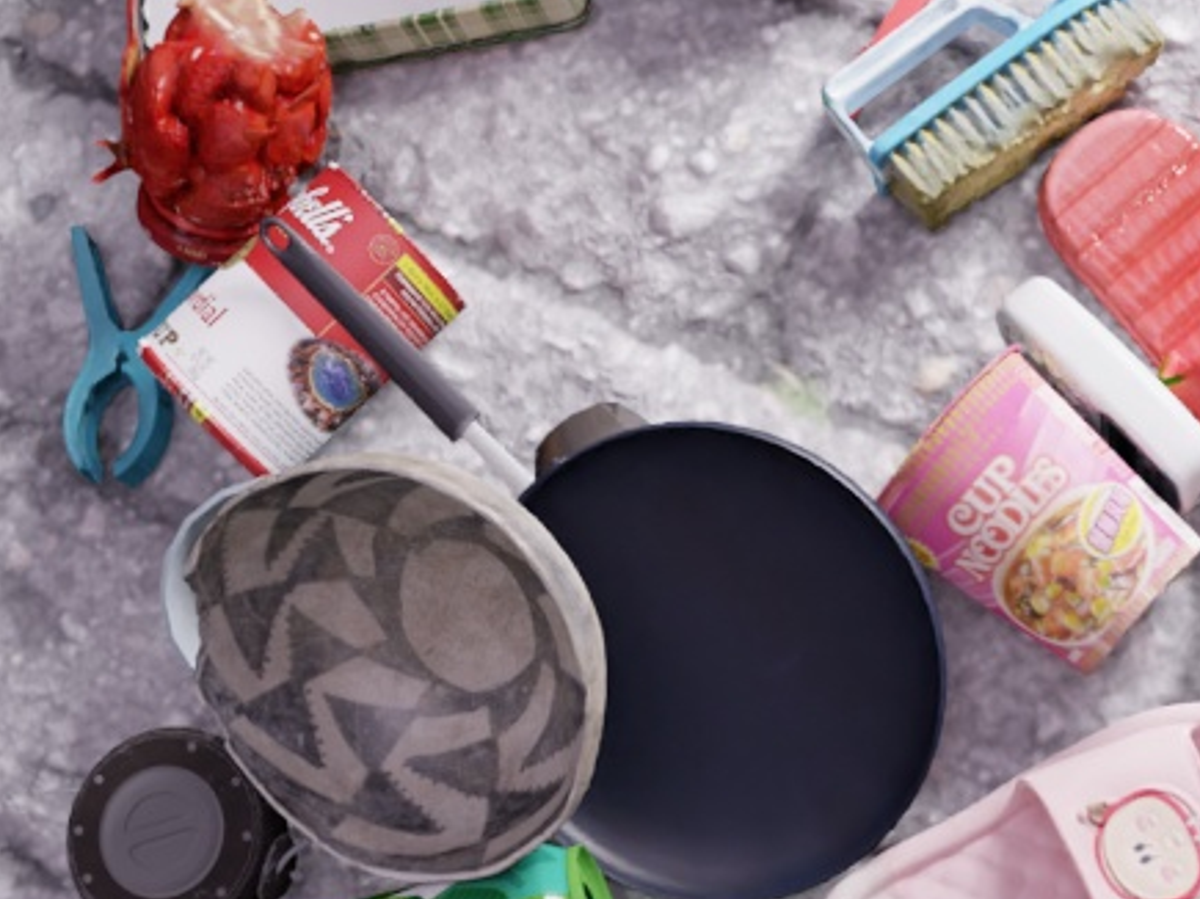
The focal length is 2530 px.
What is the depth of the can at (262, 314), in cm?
109.1
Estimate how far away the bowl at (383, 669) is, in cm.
99.6
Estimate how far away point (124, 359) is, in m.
1.124
